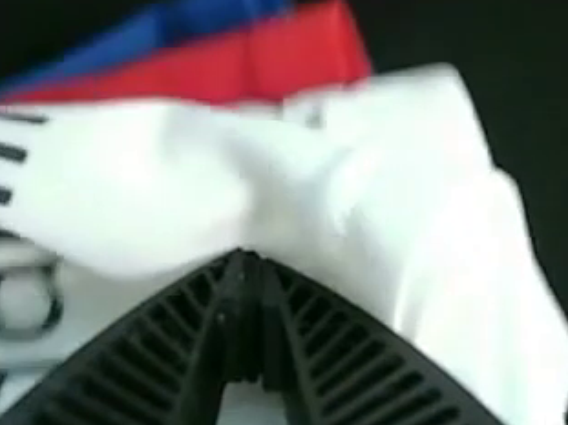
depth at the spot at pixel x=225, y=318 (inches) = 4.8
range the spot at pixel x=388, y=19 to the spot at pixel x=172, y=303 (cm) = 16.1
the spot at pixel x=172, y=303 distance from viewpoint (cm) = 12.1
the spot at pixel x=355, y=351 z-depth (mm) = 108
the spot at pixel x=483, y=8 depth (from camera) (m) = 0.261
